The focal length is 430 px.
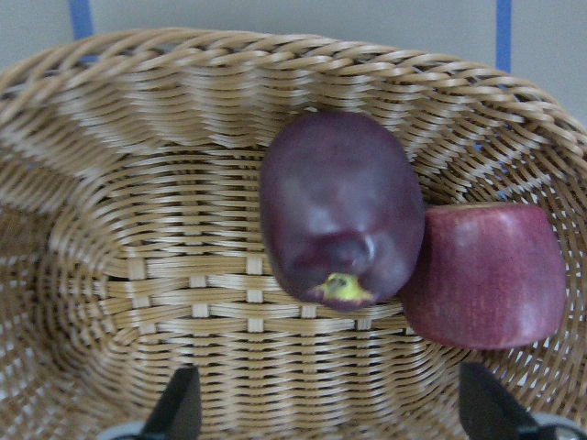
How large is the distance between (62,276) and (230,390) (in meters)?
0.114

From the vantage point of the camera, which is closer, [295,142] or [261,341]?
[295,142]

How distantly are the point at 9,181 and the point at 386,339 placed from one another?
0.711ft

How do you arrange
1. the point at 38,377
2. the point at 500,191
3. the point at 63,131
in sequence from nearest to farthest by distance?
the point at 63,131
the point at 38,377
the point at 500,191

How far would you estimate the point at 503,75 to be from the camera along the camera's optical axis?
0.650ft

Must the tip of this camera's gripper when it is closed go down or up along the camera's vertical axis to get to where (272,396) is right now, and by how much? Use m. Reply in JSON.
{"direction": "down", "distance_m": 0.048}

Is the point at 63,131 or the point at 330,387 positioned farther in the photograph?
the point at 330,387

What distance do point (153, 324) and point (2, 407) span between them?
0.078 m

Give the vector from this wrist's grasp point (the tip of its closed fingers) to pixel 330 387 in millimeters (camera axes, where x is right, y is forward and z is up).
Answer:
(10, 102, -45)

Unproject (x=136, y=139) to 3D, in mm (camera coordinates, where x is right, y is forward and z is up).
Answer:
(-79, 213, 40)

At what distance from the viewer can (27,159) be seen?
18.7 cm

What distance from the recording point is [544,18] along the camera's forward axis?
0.276 meters

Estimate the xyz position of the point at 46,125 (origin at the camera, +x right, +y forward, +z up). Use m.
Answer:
(-0.105, 0.179, 0.040)

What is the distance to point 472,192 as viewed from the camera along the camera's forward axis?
0.848ft

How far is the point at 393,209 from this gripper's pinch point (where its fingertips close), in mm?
73

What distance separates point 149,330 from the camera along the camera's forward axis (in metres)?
0.238

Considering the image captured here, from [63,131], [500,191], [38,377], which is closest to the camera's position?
[63,131]

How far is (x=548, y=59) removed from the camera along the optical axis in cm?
28.0

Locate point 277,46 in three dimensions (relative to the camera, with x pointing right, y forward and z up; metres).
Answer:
(-0.007, 0.175, 0.071)

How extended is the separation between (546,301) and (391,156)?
0.316 feet

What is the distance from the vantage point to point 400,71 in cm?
18.5

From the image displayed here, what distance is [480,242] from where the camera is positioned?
196 millimetres

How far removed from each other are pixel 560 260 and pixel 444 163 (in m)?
0.080

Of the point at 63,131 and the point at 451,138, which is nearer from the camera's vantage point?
the point at 63,131

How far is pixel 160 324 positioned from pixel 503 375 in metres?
0.212

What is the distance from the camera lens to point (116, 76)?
0.171 meters

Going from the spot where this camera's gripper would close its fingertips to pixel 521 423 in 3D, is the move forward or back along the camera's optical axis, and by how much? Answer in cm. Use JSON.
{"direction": "back", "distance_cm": 5.1}
